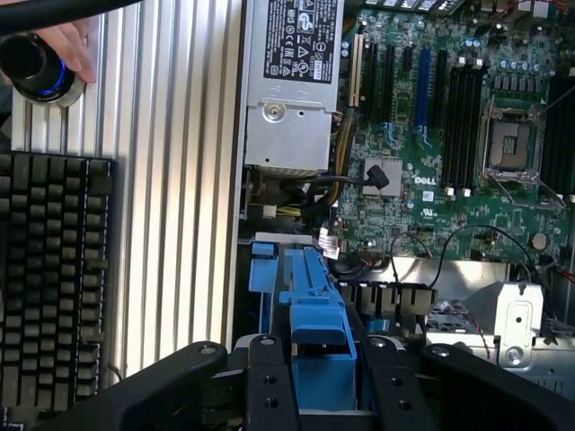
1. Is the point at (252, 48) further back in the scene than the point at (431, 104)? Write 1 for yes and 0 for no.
0
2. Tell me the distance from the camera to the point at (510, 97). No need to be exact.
About 42 cm
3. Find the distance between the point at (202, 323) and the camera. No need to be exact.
About 44 cm
